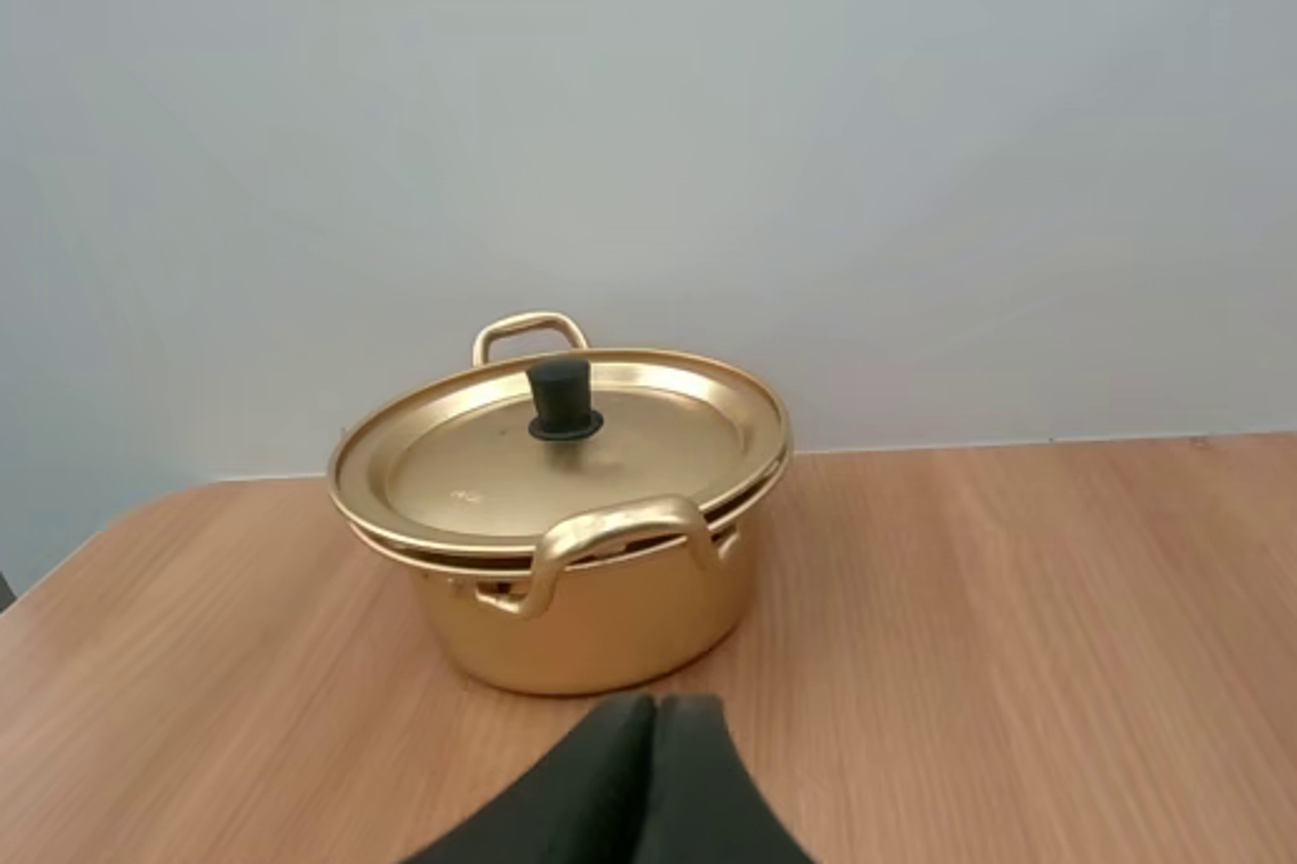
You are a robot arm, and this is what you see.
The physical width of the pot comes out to 15.9 cm.
